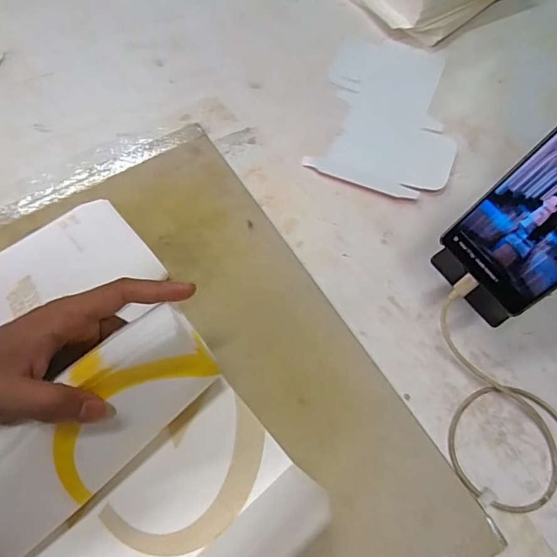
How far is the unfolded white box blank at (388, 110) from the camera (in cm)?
46.0
